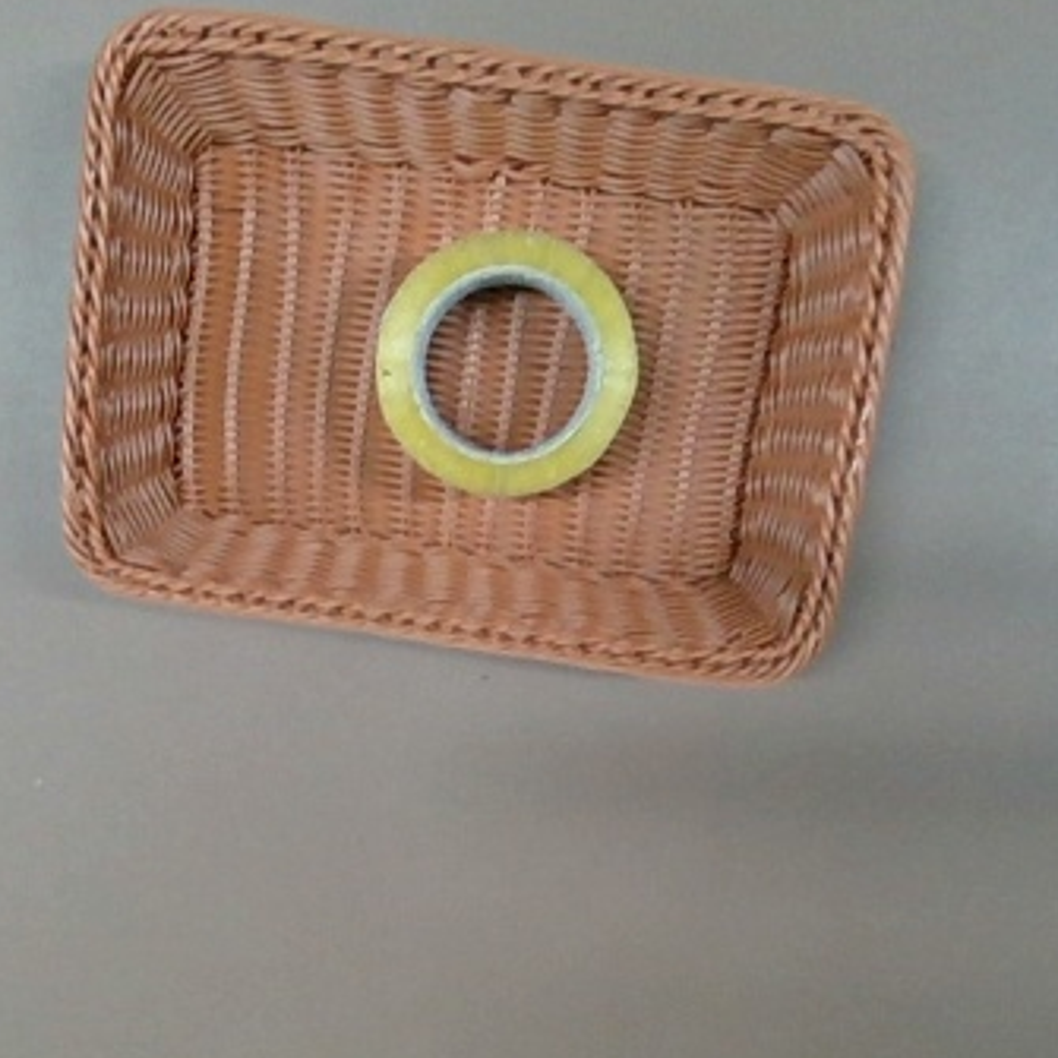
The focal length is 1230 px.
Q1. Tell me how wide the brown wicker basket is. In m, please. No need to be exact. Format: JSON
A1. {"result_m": 0.34}

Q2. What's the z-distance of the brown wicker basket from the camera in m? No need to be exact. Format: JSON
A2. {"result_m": 0.57}

